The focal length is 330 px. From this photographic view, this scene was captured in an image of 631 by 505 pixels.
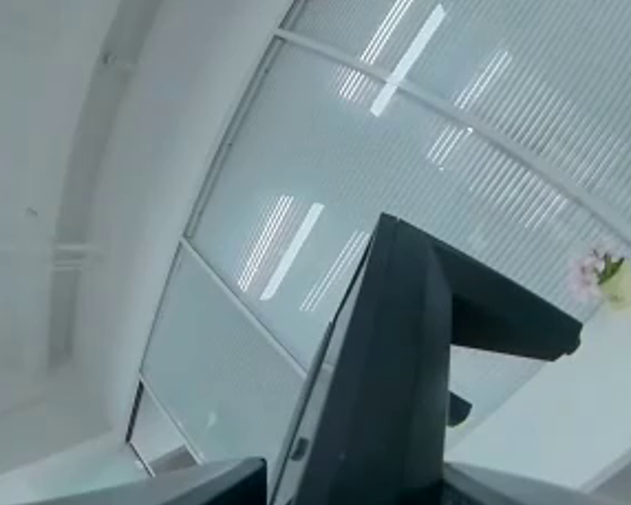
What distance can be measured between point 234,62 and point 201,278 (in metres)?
0.99

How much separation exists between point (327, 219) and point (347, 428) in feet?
3.65

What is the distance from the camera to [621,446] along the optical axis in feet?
0.92

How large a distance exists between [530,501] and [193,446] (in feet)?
6.83

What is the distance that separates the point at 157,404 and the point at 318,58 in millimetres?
2066

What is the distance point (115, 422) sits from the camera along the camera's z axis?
7.462 ft

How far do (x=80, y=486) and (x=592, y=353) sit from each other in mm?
3235

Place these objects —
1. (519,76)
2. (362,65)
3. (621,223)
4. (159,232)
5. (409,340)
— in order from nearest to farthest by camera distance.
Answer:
(409,340) → (621,223) → (519,76) → (362,65) → (159,232)

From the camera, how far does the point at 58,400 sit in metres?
2.38

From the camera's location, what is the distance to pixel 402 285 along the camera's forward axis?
11.8 centimetres

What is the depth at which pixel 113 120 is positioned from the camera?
6.351 ft

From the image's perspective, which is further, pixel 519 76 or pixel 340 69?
pixel 340 69

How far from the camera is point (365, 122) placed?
110.8 cm

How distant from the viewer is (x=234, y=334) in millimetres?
1439

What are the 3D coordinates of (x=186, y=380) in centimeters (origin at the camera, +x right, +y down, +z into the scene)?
(-71.2, 67.8, 167.4)

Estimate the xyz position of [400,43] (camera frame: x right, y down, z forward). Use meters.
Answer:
(0.271, -0.710, 1.027)

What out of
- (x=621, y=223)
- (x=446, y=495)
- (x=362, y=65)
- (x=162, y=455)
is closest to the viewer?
(x=446, y=495)

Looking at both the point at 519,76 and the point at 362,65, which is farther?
the point at 362,65

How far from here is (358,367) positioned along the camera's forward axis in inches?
3.88

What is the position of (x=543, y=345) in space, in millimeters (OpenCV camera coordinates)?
(102, 39, 126)

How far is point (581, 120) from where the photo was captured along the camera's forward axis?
73.8 cm

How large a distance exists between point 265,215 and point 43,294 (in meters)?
2.03

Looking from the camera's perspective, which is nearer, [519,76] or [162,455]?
[519,76]
